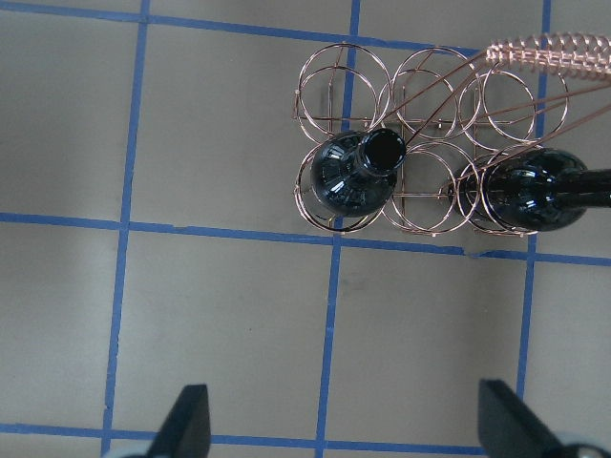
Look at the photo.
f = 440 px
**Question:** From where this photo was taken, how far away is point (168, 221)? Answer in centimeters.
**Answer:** 50.7 centimeters.

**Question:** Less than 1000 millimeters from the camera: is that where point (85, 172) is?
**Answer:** Yes.

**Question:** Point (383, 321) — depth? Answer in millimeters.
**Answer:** 523 millimeters.

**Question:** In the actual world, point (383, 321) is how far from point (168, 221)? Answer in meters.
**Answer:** 0.276 meters.

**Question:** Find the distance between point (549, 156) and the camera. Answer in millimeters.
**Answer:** 367 millimeters.

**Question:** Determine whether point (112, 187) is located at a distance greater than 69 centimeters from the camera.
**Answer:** No.

